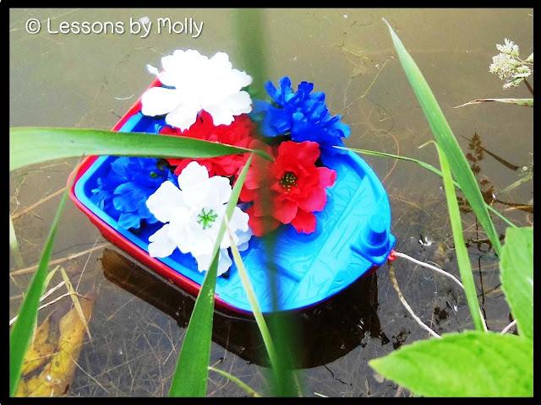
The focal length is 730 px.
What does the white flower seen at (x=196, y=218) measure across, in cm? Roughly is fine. About 8 centimetres.
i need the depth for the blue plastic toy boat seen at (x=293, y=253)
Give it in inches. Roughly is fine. About 24 inches from the camera.
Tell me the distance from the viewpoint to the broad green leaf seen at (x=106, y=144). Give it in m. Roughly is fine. The broad green leaf seen at (x=106, y=144) sits about 0.44 metres away.
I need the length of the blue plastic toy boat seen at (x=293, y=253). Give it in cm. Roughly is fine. Roughly 26 centimetres.
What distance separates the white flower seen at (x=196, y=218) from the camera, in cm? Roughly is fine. Approximately 56 centimetres.
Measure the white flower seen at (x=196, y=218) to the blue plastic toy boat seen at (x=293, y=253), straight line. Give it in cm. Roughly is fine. approx 9 centimetres
